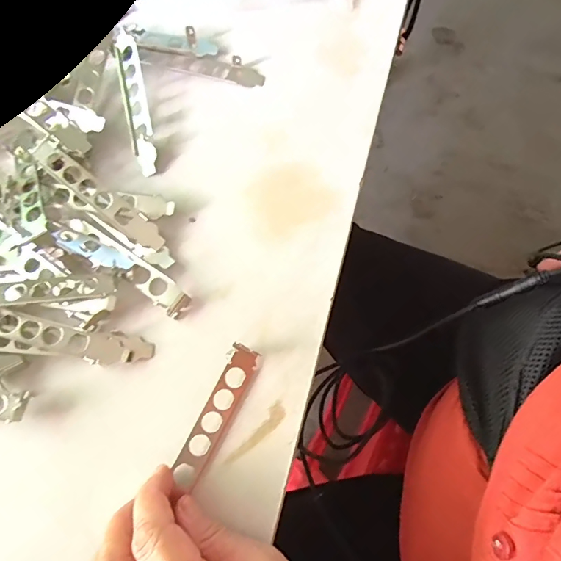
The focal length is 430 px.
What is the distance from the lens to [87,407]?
0.933ft

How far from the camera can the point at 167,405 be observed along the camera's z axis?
0.285m

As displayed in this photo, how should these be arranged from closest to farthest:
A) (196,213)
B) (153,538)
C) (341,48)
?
(153,538)
(196,213)
(341,48)

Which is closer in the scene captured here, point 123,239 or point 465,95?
point 123,239

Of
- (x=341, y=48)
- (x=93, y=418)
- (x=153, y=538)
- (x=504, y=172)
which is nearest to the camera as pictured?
(x=153, y=538)

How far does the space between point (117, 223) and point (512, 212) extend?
3.317 feet

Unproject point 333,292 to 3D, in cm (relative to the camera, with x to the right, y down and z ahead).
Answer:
(3.7, 0.8, 29.6)

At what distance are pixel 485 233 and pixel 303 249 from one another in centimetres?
88.8

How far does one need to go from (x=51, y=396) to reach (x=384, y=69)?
344 millimetres

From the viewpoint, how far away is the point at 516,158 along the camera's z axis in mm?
1063

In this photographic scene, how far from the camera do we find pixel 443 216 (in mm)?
1069

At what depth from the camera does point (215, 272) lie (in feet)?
0.998

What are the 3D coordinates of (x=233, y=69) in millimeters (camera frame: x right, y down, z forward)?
(-39, -172, 347)

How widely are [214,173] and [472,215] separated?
0.907 metres

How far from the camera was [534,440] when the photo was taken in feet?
0.799

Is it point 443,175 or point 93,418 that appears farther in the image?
point 443,175

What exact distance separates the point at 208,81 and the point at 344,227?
163 millimetres

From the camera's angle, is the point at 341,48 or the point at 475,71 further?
the point at 475,71

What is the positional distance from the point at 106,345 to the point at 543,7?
1556mm

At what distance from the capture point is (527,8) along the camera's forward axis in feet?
4.118

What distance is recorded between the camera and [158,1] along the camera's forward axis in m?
0.366

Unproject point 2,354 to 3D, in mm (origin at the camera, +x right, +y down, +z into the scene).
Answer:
(-183, 49, 280)

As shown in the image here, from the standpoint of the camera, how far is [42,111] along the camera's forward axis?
1.058ft
